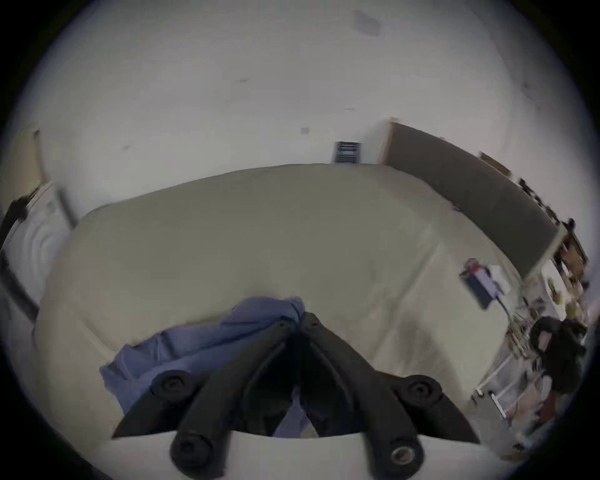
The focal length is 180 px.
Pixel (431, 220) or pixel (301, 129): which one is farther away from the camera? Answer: pixel (301, 129)
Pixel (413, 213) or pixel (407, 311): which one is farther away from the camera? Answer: pixel (413, 213)
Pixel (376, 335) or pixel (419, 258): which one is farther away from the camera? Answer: pixel (419, 258)
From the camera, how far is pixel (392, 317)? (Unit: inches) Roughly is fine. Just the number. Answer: 12
